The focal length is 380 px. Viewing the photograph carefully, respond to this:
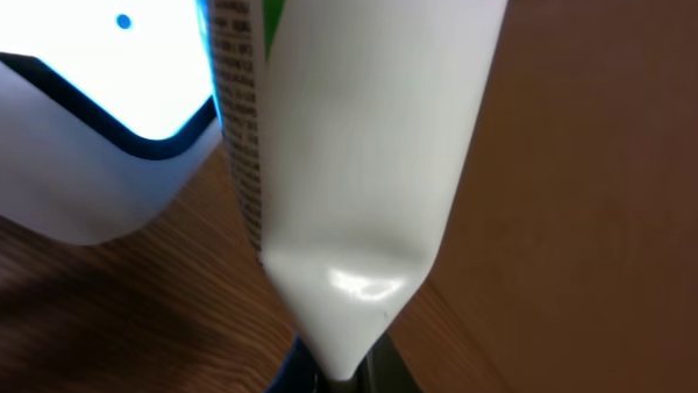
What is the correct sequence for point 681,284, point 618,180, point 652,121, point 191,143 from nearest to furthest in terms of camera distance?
point 191,143
point 652,121
point 618,180
point 681,284

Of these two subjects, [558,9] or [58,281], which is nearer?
[58,281]

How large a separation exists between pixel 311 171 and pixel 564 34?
0.198 meters

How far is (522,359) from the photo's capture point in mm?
514

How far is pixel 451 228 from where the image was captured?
0.352 metres

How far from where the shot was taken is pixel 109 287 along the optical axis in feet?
0.525

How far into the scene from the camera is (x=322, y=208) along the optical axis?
2.50 inches

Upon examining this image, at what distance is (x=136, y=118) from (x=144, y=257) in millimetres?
81

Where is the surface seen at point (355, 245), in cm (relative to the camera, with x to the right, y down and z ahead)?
(0.1, 0.9, 6.7)

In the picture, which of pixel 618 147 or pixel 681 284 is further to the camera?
pixel 681 284

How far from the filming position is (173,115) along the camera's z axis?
0.128 metres

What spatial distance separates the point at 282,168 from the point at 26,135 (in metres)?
0.092

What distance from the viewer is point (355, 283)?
0.070m

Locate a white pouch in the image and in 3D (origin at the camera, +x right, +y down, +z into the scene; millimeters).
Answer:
(358, 162), at (2, -5, 60)

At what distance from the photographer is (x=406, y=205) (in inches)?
2.57

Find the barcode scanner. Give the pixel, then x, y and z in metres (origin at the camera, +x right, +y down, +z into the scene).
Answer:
(80, 140), at (-0.080, -0.017, 0.110)

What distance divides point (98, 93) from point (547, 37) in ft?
0.687

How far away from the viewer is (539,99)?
0.227 meters

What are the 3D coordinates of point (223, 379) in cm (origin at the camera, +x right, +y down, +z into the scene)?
(-6.6, 9.7, 19.8)
